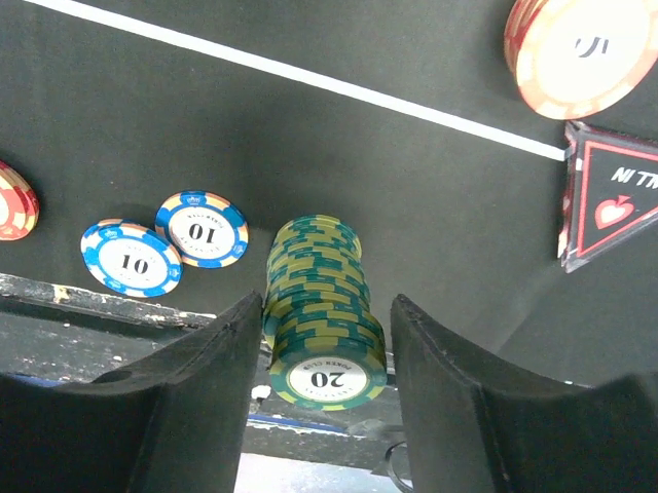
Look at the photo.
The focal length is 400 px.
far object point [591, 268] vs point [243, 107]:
point [591, 268]
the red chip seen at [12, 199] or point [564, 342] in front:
red chip seen at [12, 199]
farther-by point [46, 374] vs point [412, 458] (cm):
16
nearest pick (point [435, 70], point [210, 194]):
point [435, 70]
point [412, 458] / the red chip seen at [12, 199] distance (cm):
17
